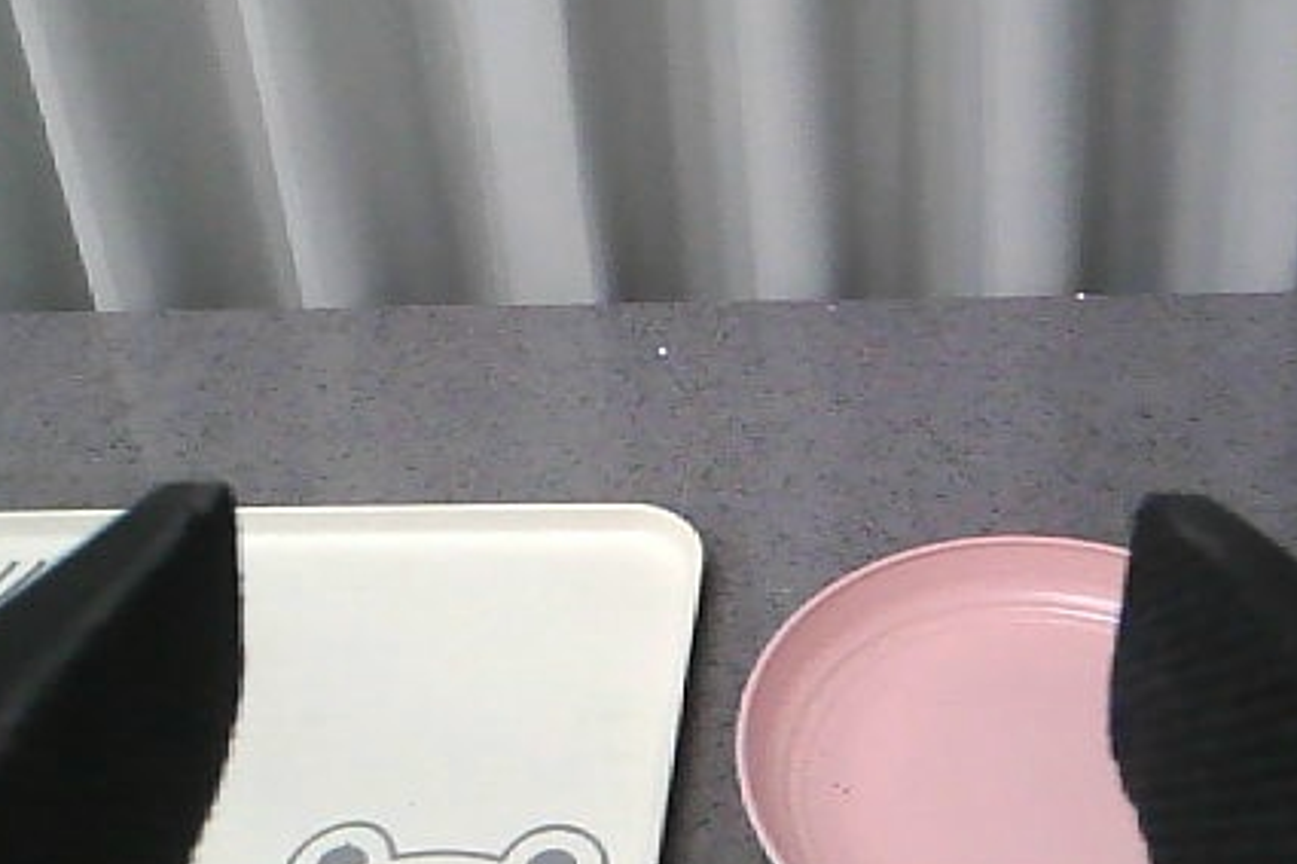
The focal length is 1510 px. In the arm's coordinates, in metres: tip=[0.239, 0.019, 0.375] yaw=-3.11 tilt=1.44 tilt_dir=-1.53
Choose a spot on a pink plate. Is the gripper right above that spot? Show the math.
Pink plate: at (932, 795)
Going straight down, the gripper lands: below the picture
Offset right in the picture ≈ 0.046 m
Offset up in the picture ≈ 0.250 m
Picture right, in the arm's axes = (cos(yaw), sin(yaw)) = (cos(-3.11), sin(-3.11)) = (-1.000, -0.032)
Picture up, in the arm's axes = (-sin(yaw), cos(yaw)) = (0.032, -1.000)
Move = offset right · picture right + offset up · picture up = 0.046 · (-1.000, -0.032) + 0.250 · (0.032, -1.000) = (-0.038, -0.251) m
Target = tip + move = (0.239, 0.019) + (-0.038, -0.251) = (0.201, -0.232) m
Length of the move = √((-0.038)² + (-0.251)²) = 0.254 m
Lined up (within 0.02 m)? 0.254 ≥ 0.02, so no
